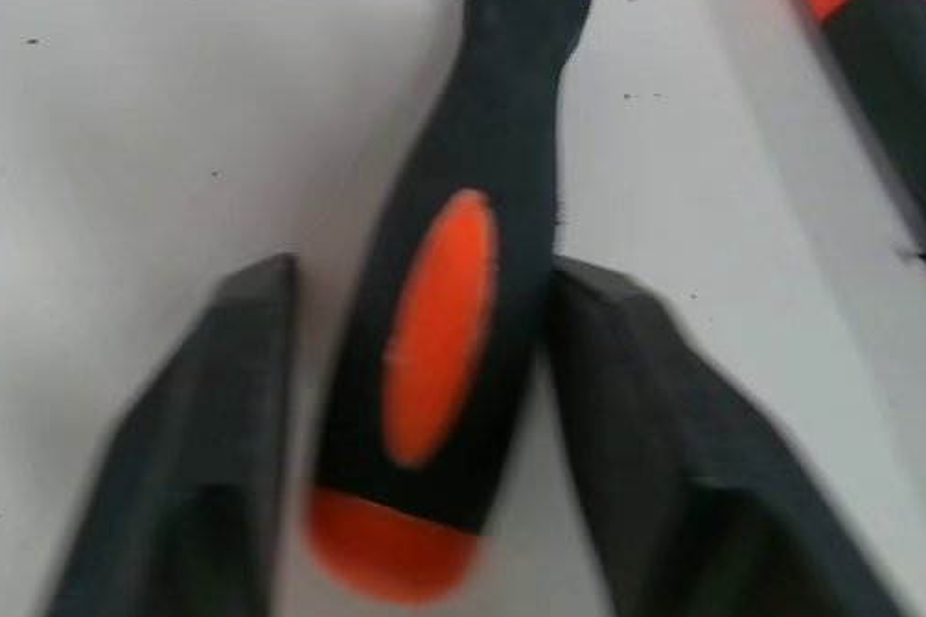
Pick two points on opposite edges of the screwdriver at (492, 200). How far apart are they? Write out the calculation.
True size ≈ 2.0 cm
Endpoints: (400, 177), (555, 217)
Size in pixels = √((555 − 400)² + (217 − 177)²) = 160 px
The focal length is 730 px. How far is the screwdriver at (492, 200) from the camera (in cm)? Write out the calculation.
Depth = focal length × true size / size in pixels = 730 × 2.0 / 160 = 9.1 cm
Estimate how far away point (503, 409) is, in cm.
8.6
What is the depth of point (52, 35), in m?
0.11
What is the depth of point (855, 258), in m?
0.12
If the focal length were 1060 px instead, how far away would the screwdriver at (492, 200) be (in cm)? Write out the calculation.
Depth = focal length × true size / size in pixels = 1060 × 2.0 / 160 = 13.2 cm
